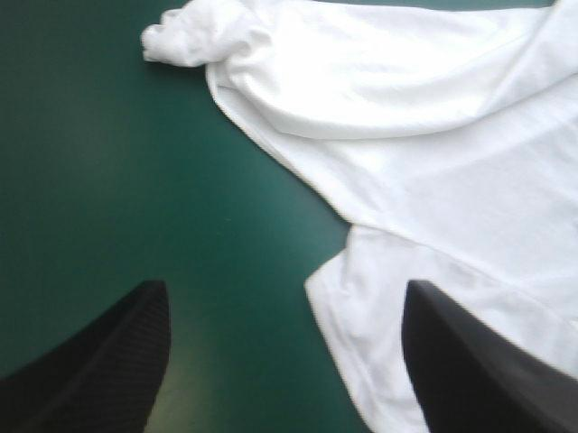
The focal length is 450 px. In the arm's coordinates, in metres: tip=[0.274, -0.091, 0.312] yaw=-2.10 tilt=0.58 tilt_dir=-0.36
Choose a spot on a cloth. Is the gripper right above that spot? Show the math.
Cloth: at (428, 121)
Where the gripper would land: (322, 296)
Gap right in the image ~ 0.091 m
Gap up in the image ~ 0.134 m
Image right, in the arm's axes = (cos(yaw), sin(yaw)) = (cos(-2.10), sin(-2.10)) = (-0.505, -0.863)
Image up, in the arm's axes = (-sin(yaw), cos(yaw)) = (0.863, -0.505)
Move = gap right * image right + gap up * image up = 0.091 * (-0.505, -0.863) + 0.134 * (0.863, -0.505) = (0.070, -0.146) m
Goal = tip + move = (0.274, -0.091) + (0.070, -0.146) = (0.344, -0.237) m
Distance to move = sqrt(0.070**2 + (-0.146)**2) = 0.162 m
Lined up (within 0.02 m)? 0.162 >= 0.02, so no
